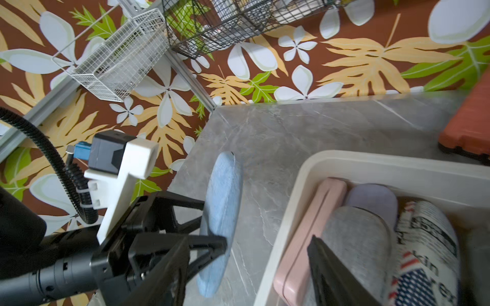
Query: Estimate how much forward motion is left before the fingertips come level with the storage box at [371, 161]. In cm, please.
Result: 12.2 cm along the approach axis.
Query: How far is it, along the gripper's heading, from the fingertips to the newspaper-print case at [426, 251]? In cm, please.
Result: 4.9 cm in the pointing direction.
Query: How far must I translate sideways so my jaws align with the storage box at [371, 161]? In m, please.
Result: Something like 0.155 m right.
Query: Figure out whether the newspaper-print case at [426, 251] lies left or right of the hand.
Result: Right for the newspaper-print case at [426, 251].
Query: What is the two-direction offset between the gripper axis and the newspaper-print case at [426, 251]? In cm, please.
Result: You'd move 17.8 cm right and 6.8 cm down.
